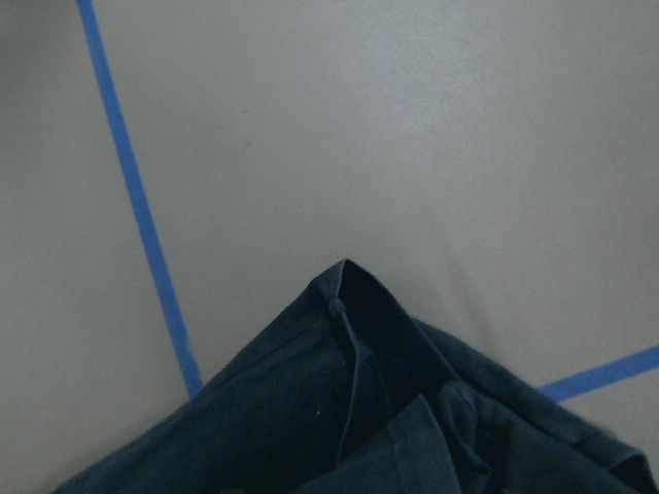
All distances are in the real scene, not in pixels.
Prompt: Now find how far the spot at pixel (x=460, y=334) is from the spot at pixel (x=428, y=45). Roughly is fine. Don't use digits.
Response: seven inches

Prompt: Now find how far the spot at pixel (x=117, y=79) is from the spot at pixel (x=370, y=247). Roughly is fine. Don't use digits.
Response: eight inches

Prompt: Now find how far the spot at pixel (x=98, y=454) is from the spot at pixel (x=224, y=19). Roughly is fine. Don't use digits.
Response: eleven inches

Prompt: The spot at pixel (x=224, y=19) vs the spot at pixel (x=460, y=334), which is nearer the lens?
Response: the spot at pixel (x=460, y=334)

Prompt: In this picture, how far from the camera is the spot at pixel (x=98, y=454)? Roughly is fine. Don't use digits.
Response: ten inches

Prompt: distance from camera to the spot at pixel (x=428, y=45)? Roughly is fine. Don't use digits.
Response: eleven inches

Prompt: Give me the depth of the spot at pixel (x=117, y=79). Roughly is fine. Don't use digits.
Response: twelve inches

